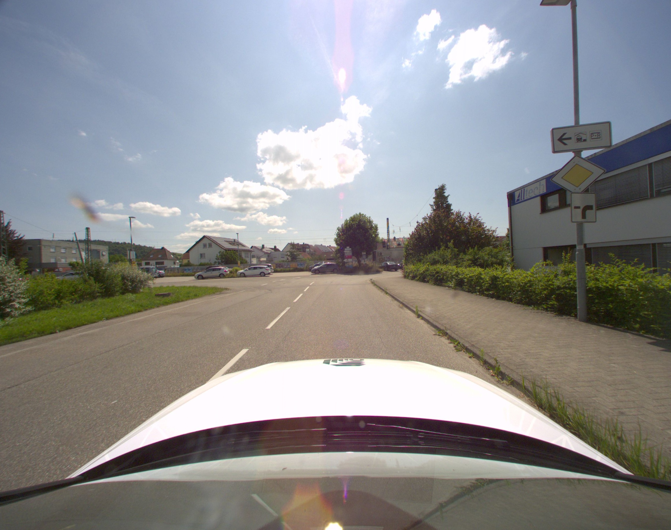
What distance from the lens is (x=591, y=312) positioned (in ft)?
17.1

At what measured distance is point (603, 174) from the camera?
4.76 meters

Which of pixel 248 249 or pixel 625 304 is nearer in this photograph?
pixel 625 304

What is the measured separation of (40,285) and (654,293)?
18707mm

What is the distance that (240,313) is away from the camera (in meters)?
8.68

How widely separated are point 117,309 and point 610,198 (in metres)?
21.0

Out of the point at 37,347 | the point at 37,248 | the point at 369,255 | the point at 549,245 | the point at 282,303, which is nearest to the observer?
the point at 37,347

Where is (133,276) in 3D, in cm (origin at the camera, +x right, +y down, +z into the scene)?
(-1471, 92, 1784)

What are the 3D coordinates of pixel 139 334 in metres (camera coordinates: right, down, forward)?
(-5.25, 1.84, 6.57)

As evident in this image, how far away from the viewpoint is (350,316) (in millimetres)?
7270

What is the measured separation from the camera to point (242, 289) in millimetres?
19089

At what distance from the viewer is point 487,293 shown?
29.1 feet

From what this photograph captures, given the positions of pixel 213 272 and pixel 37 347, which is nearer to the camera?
pixel 37 347

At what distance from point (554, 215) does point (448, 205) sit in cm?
1090

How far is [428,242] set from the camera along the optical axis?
753 inches

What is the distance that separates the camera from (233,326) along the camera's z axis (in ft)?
22.1

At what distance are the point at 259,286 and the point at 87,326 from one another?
13.4 m

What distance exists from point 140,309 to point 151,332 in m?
5.26

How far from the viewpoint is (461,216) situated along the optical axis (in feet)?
59.9

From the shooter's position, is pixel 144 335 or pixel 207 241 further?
pixel 207 241

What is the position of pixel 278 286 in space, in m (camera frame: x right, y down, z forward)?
(-4.97, 1.82, 20.16)

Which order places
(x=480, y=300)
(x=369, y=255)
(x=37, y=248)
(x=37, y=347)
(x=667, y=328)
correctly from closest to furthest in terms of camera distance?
1. (x=667, y=328)
2. (x=37, y=347)
3. (x=480, y=300)
4. (x=369, y=255)
5. (x=37, y=248)

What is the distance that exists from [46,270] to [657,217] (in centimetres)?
2573
